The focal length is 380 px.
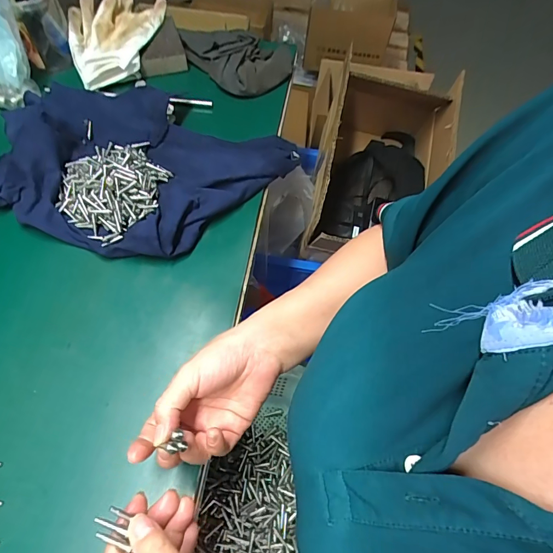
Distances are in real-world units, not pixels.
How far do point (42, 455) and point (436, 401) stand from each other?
323 mm

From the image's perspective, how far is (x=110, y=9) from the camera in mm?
585

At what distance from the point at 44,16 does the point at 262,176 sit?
37.3cm

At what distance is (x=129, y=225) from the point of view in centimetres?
43.3

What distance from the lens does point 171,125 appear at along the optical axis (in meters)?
0.494

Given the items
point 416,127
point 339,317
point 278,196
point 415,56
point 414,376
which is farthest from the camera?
point 415,56

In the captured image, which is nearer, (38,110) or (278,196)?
(38,110)

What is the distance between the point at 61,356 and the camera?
1.169 ft

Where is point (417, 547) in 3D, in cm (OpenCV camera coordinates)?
(6.4, 12.4, 16.6)

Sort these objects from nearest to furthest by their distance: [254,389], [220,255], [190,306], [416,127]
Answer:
[254,389] < [190,306] < [220,255] < [416,127]

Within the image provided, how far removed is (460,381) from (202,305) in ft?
0.900

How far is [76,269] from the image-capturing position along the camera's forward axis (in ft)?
1.353

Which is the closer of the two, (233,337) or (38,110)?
(233,337)

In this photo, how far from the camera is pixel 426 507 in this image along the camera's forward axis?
16.9cm

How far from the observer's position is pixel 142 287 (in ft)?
1.329

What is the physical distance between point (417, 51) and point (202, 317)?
203.1cm

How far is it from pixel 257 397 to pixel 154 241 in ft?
0.670

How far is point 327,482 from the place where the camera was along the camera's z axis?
0.209m

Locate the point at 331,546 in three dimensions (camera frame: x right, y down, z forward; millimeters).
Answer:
(29, 145, 194)

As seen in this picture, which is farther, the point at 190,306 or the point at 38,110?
the point at 38,110

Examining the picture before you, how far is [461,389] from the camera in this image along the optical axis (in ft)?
0.579

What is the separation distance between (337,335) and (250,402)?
101 mm

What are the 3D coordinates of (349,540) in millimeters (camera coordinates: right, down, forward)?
(37, 137, 189)
